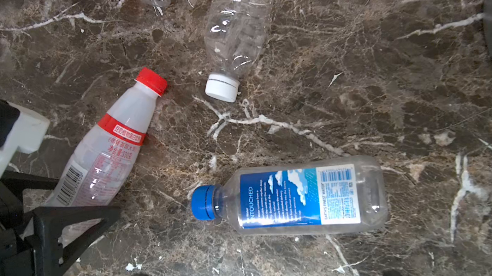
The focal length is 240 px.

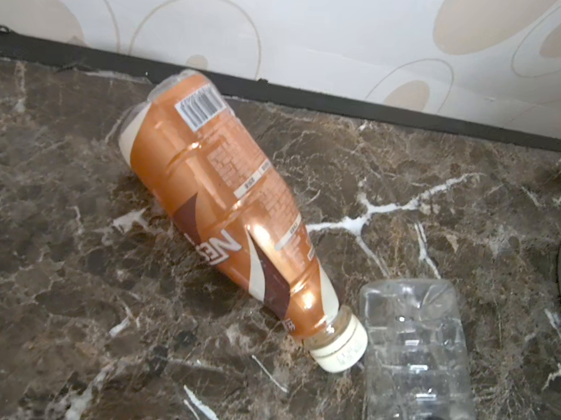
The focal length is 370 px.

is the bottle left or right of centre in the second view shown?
left
